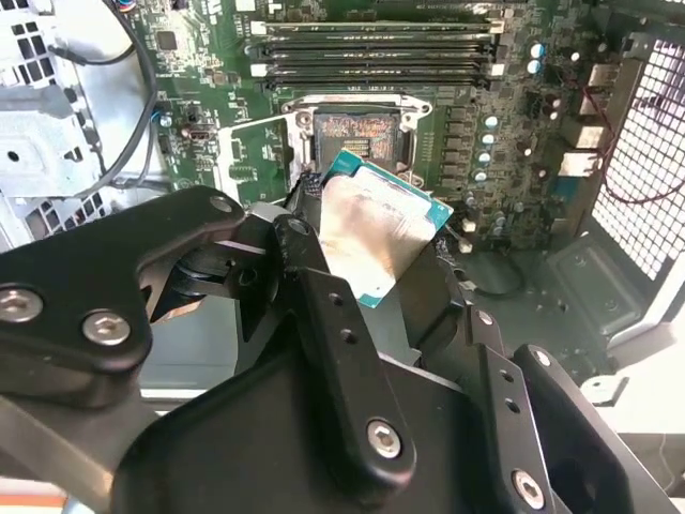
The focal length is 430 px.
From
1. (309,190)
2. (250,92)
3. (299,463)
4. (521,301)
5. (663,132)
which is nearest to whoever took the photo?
(299,463)

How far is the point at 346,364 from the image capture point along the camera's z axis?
0.071 meters

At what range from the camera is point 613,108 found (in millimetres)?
264

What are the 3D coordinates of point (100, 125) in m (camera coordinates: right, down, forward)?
(-0.180, -0.097, 0.316)

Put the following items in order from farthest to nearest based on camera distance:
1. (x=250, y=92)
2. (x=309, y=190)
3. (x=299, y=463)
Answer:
(x=250, y=92) > (x=309, y=190) > (x=299, y=463)

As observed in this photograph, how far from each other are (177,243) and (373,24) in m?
0.212

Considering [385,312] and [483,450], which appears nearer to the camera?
[483,450]

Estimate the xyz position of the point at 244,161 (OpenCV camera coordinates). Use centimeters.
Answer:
(-7.1, -7.0, 31.5)

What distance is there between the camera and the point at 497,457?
0.225 ft

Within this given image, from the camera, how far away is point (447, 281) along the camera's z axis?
0.131 metres

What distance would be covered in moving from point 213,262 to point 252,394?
4.4cm

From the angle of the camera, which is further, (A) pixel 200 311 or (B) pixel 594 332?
(A) pixel 200 311

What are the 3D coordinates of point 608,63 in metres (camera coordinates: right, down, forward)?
(0.166, -0.118, 0.260)

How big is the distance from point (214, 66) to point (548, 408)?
273 mm

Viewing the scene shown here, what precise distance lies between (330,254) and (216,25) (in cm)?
19.6

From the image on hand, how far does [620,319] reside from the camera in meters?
0.234

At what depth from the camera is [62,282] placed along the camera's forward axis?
0.064 meters

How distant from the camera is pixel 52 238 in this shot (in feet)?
0.229

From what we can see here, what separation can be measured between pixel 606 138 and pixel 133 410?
0.307 m

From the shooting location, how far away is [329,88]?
28.2cm

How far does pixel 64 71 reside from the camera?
0.290m

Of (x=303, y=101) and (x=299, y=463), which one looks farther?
(x=303, y=101)

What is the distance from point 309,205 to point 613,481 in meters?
0.097
